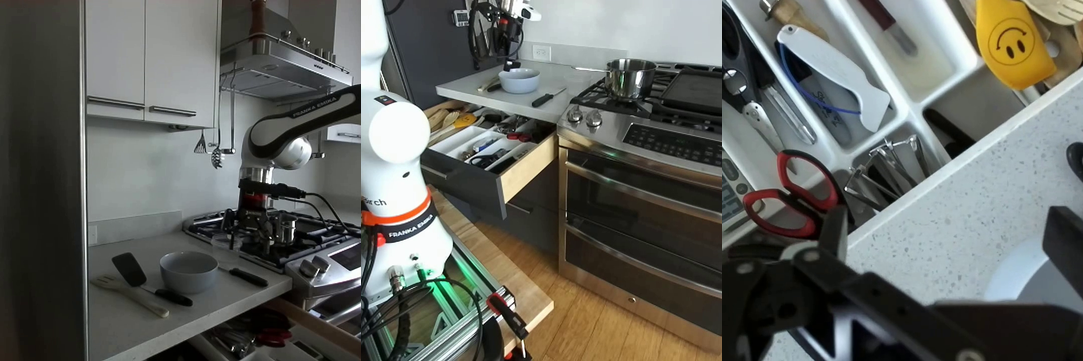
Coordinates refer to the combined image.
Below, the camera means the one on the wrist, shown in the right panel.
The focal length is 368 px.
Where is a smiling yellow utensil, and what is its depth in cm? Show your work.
Pixel: (1010, 45)
Endpoints: (981, 54), (1036, 27)
Apparent size = sqrt((1036 - 981)^2 + (54 - 27)^2) = 61 px
Real size ≈ 6.3 cm
Distance from the camera = focal length * real size / apparent size = 368 * 6.3 / 61 = 38.0 cm
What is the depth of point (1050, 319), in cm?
9.0
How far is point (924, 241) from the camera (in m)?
0.30
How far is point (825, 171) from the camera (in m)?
0.39
